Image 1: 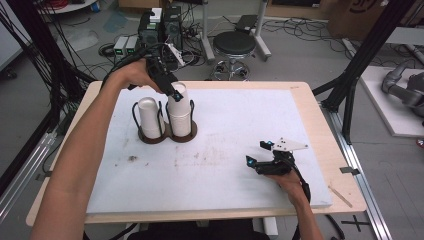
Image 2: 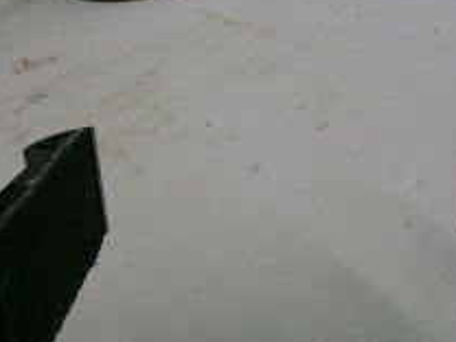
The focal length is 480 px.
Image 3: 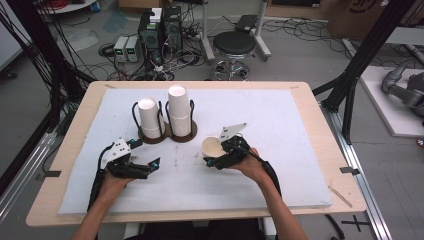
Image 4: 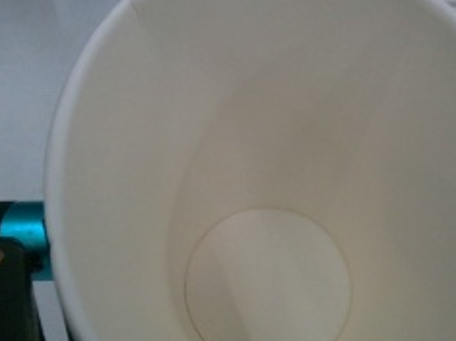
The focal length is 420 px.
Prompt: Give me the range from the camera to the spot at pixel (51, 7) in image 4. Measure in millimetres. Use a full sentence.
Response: The range from the camera to the spot at pixel (51, 7) in image 4 is 227 mm.

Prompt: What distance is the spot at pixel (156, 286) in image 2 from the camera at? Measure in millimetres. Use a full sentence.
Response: The camera sees the spot at pixel (156, 286) in image 2 at a depth of 141 mm.

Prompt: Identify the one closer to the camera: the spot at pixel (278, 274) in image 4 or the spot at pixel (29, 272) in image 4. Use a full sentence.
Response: Weighing the spot at pixel (278, 274) in image 4 against the spot at pixel (29, 272) in image 4 for camera distance, the nearer is the spot at pixel (29, 272) in image 4.

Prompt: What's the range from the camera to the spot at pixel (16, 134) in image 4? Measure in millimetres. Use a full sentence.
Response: From the lens, the spot at pixel (16, 134) in image 4 is about 184 mm away.

